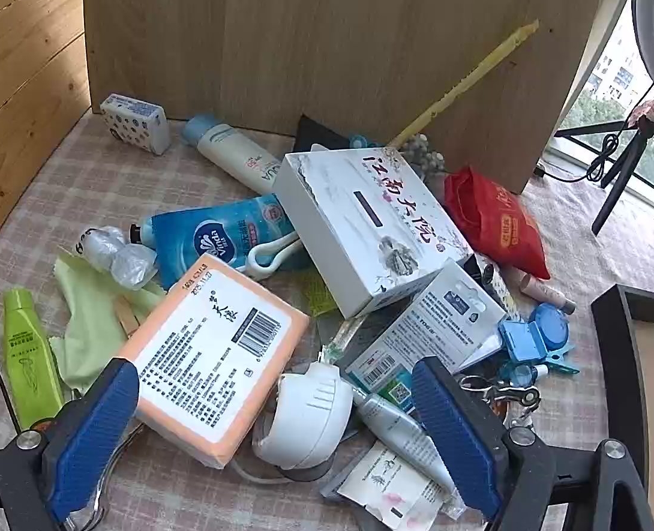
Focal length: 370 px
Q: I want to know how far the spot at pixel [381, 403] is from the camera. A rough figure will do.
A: around 232 mm
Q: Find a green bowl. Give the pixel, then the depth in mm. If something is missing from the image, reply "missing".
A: missing
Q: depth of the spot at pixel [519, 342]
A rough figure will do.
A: around 265 mm
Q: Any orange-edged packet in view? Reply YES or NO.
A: YES
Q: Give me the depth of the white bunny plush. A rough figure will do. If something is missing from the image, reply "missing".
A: missing
